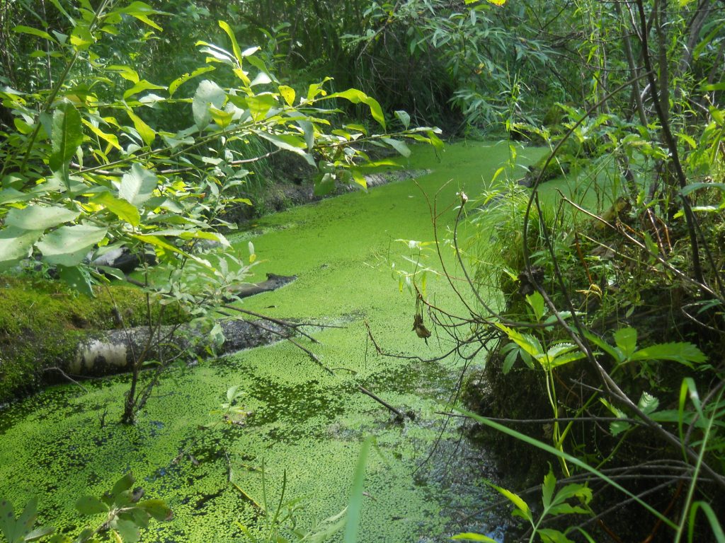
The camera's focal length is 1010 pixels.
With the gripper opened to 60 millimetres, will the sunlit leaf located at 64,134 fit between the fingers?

yep

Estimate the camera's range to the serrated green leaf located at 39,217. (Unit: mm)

944 millimetres

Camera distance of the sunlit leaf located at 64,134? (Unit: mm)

1014 millimetres

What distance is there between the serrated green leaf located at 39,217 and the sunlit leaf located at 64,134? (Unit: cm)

11 centimetres

